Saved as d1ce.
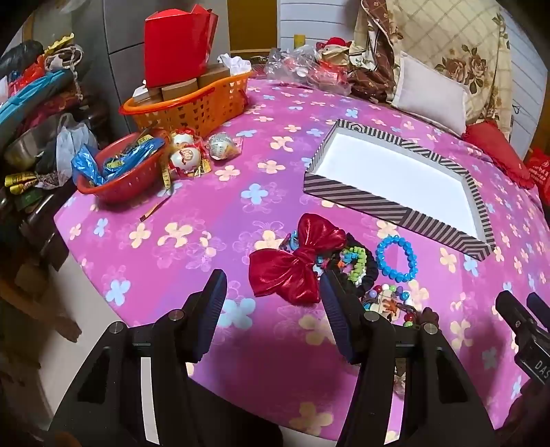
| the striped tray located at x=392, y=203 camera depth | 23.4 centimetres |
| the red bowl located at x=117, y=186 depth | 24.0 centimetres |
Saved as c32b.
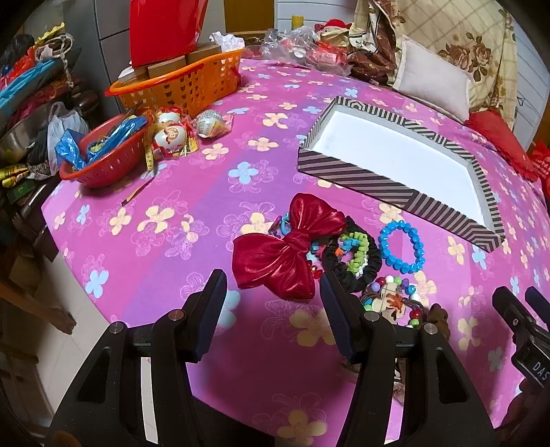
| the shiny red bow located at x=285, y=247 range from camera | 17.4 centimetres |
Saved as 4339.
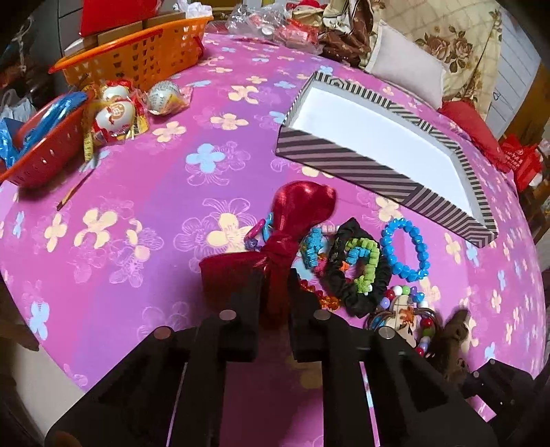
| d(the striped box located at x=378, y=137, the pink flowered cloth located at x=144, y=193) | 30.3 centimetres |
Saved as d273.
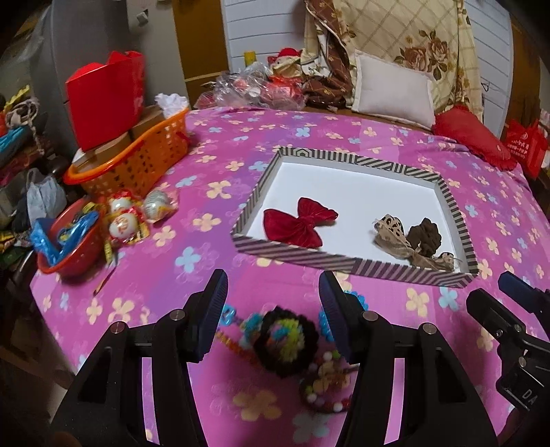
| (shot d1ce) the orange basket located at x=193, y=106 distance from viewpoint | 33.1 centimetres |
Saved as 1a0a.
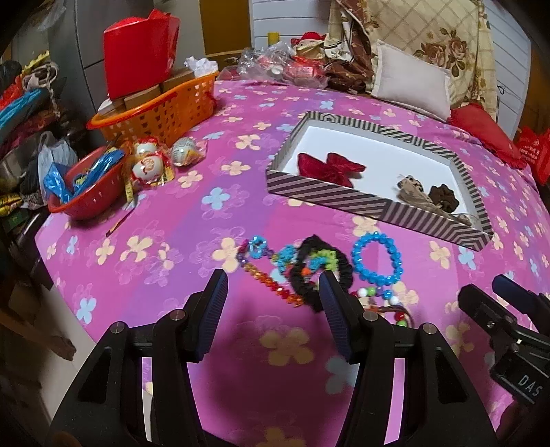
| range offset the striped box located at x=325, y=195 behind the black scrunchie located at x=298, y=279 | 6.4 centimetres |
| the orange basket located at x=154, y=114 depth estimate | 30.0 centimetres |
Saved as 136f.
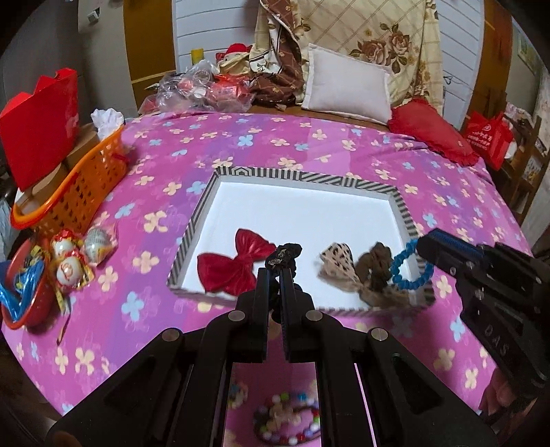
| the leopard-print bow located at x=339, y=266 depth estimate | 24.3 centimetres |
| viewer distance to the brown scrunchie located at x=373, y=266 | 23.8 centimetres |
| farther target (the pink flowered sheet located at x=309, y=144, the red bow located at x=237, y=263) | The pink flowered sheet |
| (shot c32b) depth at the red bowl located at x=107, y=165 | 21.4 centimetres |
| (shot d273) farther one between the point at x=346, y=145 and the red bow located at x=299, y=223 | The point at x=346, y=145 |
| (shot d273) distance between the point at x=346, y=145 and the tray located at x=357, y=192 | 19.1 centimetres |
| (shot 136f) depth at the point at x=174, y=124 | 56.8 centimetres |
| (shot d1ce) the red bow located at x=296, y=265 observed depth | 20.0 centimetres |
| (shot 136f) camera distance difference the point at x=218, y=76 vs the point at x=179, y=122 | 14.0 centimetres |
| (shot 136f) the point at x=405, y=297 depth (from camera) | 21.4 centimetres |
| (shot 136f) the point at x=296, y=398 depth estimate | 16.2 centimetres |
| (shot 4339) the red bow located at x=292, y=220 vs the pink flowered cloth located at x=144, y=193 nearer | The red bow |
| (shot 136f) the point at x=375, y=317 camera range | 22.3 centimetres |
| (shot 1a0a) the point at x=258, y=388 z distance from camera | 13.0 centimetres |
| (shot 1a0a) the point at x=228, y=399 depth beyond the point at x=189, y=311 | 4.4 centimetres |
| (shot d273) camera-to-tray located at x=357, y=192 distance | 33.2 centimetres |
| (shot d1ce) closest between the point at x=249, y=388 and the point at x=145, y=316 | The point at x=249, y=388 |
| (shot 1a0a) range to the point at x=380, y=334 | 6.3 centimetres |
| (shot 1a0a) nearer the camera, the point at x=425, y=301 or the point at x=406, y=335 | The point at x=406, y=335 |
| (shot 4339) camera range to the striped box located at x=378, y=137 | 26.4 centimetres |
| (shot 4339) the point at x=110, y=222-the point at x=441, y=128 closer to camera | The point at x=110, y=222 |
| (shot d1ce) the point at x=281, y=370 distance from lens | 15.5 centimetres |
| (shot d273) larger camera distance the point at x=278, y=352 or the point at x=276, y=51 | The point at x=276, y=51 |
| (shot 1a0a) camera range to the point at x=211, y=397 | 12.4 centimetres |
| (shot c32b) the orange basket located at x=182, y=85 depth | 29.1 centimetres |
